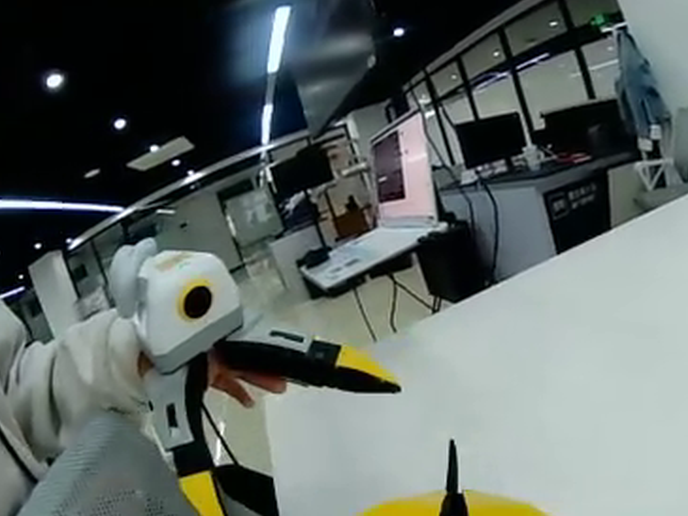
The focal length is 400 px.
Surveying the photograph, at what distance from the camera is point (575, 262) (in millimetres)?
633

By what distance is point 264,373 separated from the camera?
0.976ft

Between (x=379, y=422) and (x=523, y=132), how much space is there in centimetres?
284.5

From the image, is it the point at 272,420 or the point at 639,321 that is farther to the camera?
the point at 272,420

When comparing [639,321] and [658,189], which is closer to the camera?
[639,321]

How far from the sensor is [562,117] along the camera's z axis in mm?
3035

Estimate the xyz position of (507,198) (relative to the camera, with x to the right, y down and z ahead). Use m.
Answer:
(0.947, -0.368, 2.194)

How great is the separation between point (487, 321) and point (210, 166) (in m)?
5.436

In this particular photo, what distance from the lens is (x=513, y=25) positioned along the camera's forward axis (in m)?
3.602

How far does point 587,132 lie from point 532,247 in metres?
0.904

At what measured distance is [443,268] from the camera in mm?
2661

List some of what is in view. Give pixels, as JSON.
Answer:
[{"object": "ring", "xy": [453, 481]}]

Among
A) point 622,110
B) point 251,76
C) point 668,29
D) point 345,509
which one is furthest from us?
point 251,76

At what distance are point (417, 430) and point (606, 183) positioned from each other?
2.270 m

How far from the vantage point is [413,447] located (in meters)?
0.352

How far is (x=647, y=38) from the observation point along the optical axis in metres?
1.658

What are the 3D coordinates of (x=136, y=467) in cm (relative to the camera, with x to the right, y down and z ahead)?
(-18.3, 15.9, 26.4)

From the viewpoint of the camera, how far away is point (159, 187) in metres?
5.350
